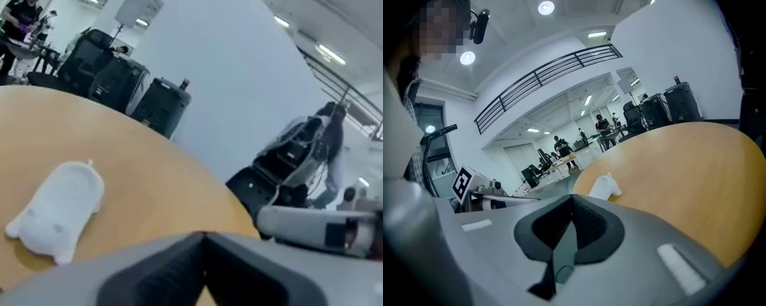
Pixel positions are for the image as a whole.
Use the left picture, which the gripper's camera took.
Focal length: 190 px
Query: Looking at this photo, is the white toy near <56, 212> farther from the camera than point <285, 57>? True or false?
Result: false
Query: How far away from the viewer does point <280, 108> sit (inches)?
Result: It's about 95.5in away.
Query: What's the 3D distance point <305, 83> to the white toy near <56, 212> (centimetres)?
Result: Estimated: 293.9cm.
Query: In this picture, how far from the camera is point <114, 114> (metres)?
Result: Depth: 0.795m.
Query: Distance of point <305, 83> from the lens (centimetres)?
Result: I'd say 231.8cm.
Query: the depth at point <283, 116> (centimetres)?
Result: Its depth is about 242.8cm.
